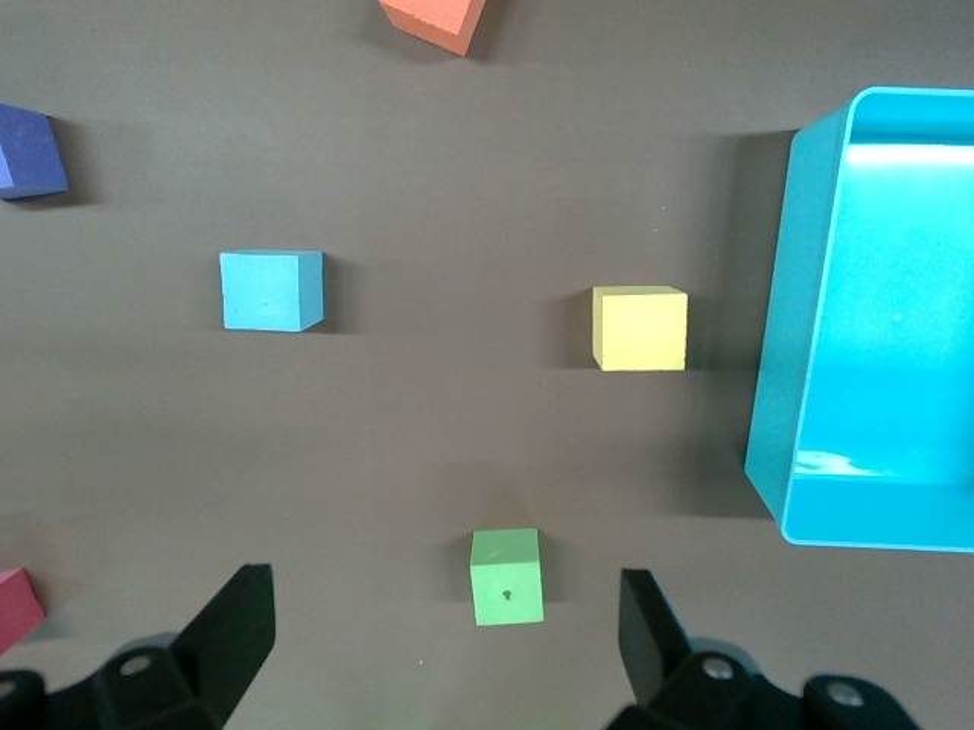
Shove the green cube @ (506, 561) toward the blue cube @ (271, 288): does it go left or right in this picture?
left
After a horizontal mirror of the image, is the blue cube @ (271, 288) found to the right or left of the green cube @ (506, 561)?
right
